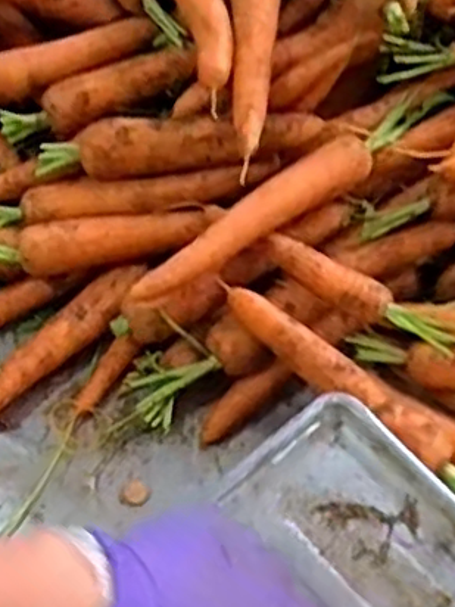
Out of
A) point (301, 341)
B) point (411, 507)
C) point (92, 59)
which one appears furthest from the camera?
point (92, 59)

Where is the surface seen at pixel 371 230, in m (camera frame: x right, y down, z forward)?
(0.115, -0.056, 0.679)

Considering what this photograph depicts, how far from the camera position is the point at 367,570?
1.643 feet

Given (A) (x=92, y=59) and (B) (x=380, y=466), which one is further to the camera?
(A) (x=92, y=59)

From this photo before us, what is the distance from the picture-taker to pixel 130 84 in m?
0.73

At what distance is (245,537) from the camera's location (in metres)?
0.42

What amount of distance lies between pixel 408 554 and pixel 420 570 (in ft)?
0.04

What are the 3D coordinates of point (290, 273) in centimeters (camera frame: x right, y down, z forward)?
(4.8, -2.2, 64.7)

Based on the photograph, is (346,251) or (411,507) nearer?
(411,507)

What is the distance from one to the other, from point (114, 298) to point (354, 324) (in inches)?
7.79

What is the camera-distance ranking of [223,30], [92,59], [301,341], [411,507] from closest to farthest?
[411,507]
[301,341]
[223,30]
[92,59]

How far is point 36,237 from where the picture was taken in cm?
65.6

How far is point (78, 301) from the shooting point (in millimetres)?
679

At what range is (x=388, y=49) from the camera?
69.6cm

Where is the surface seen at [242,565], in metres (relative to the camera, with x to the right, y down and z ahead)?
(0.007, 0.126, 0.383)

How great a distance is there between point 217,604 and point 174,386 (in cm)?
30.0

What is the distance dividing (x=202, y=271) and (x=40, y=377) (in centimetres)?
16.1

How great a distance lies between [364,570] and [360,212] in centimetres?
30.2

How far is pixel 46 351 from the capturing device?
65.0 centimetres

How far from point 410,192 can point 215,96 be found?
0.17 m

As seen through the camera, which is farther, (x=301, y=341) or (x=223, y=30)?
(x=223, y=30)

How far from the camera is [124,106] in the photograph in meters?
0.74

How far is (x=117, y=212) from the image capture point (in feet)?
2.28
